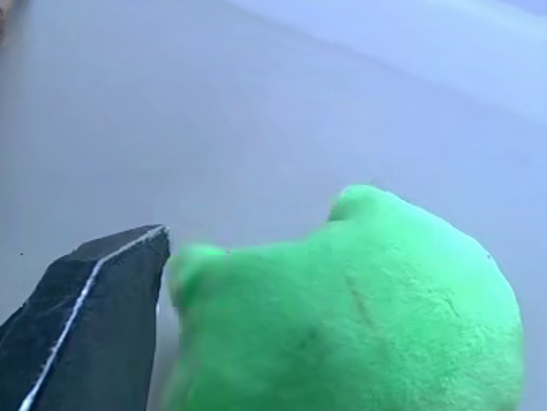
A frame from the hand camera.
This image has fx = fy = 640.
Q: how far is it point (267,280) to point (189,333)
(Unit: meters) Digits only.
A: 0.020
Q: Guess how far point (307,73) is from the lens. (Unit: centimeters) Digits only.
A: 23.4
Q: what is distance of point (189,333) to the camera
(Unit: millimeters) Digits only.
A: 141
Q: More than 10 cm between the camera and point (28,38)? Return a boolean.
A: true
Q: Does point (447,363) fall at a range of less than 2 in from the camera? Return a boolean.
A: false
